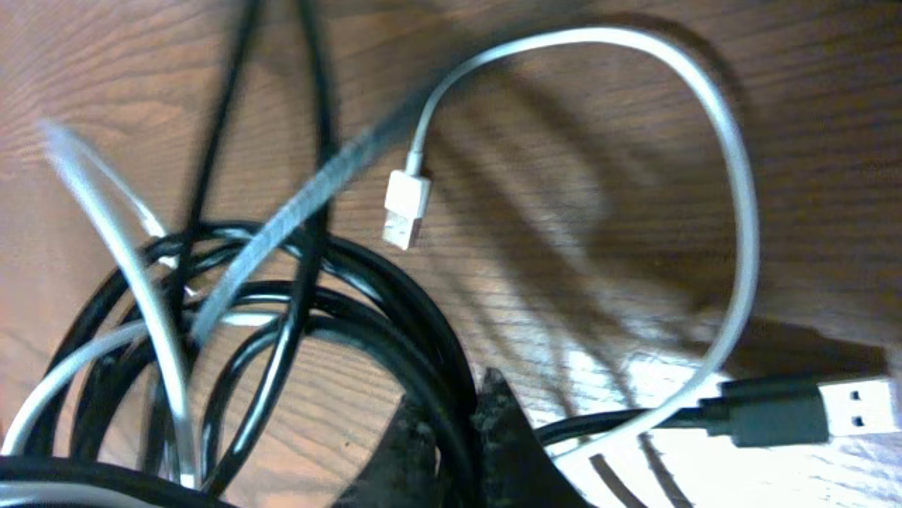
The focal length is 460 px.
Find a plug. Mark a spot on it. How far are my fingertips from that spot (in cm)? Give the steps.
Where the fingertips would meet: at (445, 420), depth ≈ 9.5 cm
Plug: at (409, 188), depth ≈ 15.9 cm
Forward = object depth − fingertip depth = 15.9 − 9.5 = 6.4 cm
Right of the fingertips ≈ -1.3 cm
Down from the fingertips ≈ -5.7 cm
Distance = √(forward² + right² + down²) = √(6.4² + (-1.3)² + (-5.7)²) = 8.7 cm
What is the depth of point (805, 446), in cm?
10.3
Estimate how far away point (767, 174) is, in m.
0.10
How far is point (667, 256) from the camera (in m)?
0.12
